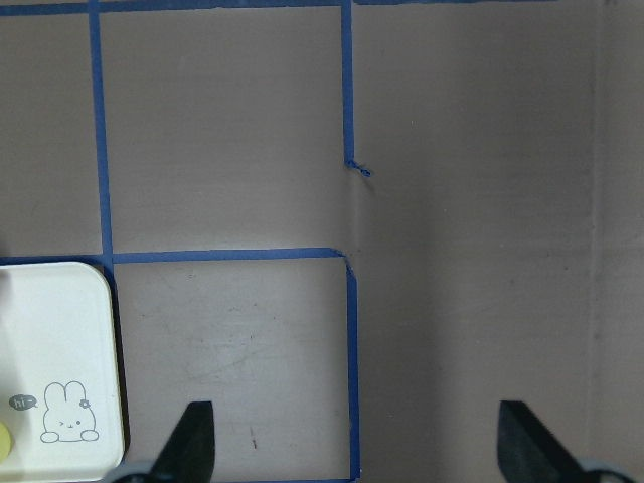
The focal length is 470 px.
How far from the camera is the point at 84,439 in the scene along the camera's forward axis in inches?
18.71

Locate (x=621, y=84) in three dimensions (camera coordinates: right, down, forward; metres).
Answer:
(0.287, -0.154, 0.449)

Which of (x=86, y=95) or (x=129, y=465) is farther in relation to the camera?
(x=129, y=465)

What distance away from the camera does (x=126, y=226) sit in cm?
46.0

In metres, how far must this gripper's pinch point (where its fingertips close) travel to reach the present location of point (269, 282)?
0.312

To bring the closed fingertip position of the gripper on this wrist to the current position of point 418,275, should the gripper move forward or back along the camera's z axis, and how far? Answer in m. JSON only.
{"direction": "forward", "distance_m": 0.304}

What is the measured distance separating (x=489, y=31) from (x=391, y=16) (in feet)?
0.310

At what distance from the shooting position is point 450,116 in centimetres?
45.1

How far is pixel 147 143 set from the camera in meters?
0.453

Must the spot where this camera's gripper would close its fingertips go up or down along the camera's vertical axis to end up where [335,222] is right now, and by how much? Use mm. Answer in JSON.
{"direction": "up", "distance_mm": 78}

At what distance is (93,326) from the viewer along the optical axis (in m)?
0.465

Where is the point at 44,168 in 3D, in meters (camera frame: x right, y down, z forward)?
(-0.273, -0.073, 0.454)

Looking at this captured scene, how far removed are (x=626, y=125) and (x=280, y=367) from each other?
416mm

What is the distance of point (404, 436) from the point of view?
1.566 feet

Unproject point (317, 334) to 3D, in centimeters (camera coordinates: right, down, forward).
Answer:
(-0.7, 9.2, 46.9)

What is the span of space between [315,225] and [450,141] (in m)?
0.155

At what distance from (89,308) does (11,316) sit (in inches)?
3.11

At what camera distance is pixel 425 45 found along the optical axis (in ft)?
1.461

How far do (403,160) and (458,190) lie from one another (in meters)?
0.062

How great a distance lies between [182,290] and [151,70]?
0.214 metres

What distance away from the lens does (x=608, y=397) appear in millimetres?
474

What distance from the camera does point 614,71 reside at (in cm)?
44.8

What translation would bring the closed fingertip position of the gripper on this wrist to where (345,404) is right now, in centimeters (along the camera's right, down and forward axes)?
(0.9, 10.6, 31.4)
